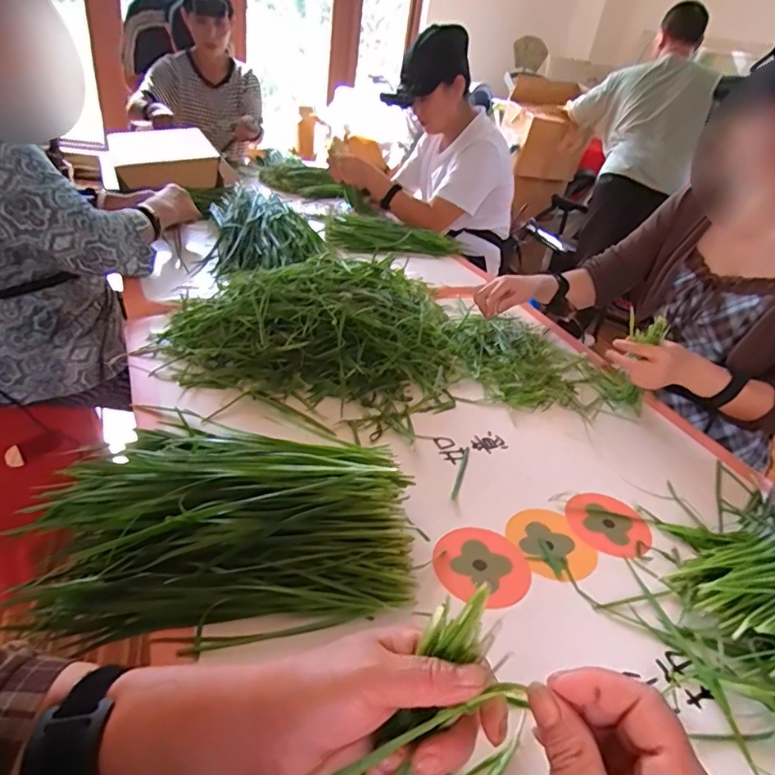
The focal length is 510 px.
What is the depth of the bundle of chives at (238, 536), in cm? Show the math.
Edge pixels: (32, 526), (411, 533)
Physical size ≈ 37.7 cm
Apparent size = √((411 − 32)² + (533 − 526)²) = 379 px
Depth = focal length × physical size / apparent size = 510 × 37.7 / 379 = 50.7 cm
